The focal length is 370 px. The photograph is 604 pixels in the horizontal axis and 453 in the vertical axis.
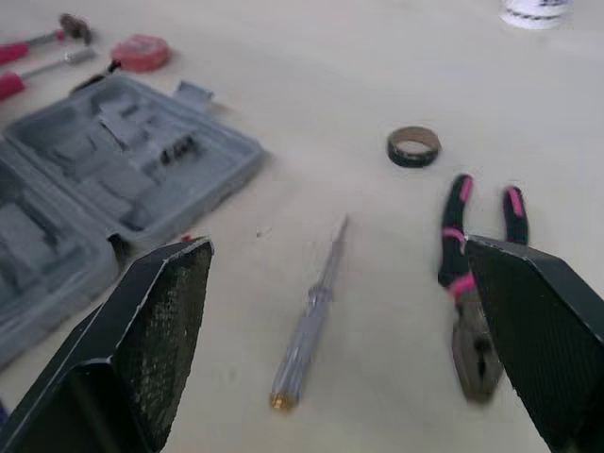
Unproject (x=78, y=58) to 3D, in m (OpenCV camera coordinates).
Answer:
(-0.280, -0.209, 0.457)

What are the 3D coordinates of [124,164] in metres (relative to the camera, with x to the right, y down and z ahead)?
(-0.145, -0.050, 0.299)

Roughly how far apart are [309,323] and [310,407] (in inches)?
1.76

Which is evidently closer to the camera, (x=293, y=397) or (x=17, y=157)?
(x=293, y=397)

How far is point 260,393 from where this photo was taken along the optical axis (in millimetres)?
181

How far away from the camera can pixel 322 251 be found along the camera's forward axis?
0.243 m

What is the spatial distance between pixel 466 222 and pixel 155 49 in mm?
391

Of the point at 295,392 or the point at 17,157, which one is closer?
the point at 295,392

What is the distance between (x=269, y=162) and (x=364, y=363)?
182 millimetres

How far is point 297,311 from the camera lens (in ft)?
0.699

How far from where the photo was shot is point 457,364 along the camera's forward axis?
185mm

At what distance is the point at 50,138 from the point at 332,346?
30.4 cm

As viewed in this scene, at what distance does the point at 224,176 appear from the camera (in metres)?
0.270

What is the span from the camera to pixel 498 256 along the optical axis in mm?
84

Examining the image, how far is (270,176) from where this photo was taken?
11.70 inches

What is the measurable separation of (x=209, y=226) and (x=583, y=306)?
0.229m

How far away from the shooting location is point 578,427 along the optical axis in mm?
61

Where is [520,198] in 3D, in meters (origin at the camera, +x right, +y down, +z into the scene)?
(0.153, -0.020, 0.257)

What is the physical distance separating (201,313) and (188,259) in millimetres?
16

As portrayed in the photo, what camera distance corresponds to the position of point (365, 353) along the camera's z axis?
0.194 meters

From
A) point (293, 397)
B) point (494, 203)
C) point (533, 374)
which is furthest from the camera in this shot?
point (494, 203)

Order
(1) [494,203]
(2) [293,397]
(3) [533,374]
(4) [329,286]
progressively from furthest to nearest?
(1) [494,203], (4) [329,286], (2) [293,397], (3) [533,374]

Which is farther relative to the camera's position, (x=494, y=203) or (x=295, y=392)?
(x=494, y=203)
